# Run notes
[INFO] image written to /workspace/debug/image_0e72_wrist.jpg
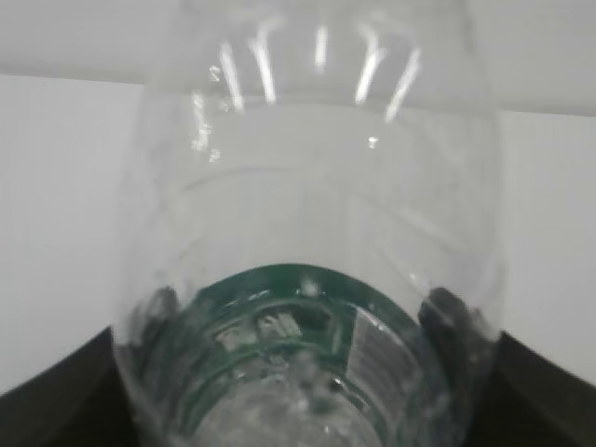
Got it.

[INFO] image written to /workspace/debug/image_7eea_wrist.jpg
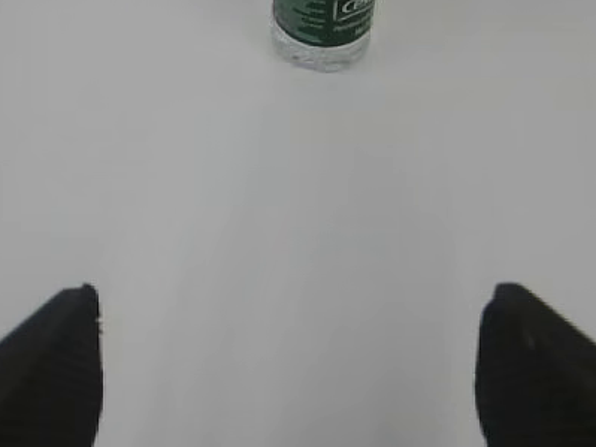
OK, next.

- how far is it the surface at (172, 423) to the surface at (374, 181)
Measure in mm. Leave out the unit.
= 156
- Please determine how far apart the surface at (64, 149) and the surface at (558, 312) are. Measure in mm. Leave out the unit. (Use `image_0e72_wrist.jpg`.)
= 298
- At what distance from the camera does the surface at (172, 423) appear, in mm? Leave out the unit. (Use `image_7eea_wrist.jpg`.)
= 334
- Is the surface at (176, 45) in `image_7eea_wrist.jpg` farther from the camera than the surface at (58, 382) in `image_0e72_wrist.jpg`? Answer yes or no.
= yes
